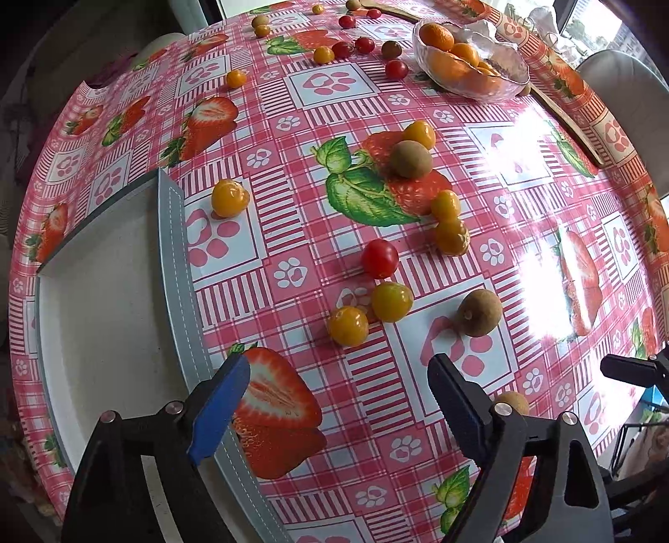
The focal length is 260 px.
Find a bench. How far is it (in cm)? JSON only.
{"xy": [418, 105], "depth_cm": 17.6}
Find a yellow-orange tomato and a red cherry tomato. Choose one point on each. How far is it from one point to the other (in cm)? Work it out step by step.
Yellow-orange tomato: pixel (348, 326), depth ≈ 12.7 cm
Red cherry tomato: pixel (379, 258), depth ≈ 13.2 cm
Offset across the image ≈ 3.8 cm
Depth offset = 13.2 − 12.7 = 0.5 cm
Distance = √(offset across the image² + depth offset²) = √(3.8² + 0.5²) = 3.8 cm
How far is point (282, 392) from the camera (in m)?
0.137
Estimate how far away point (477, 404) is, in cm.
6.7
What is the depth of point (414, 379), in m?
0.135
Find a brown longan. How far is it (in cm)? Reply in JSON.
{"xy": [479, 312], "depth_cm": 12.0}
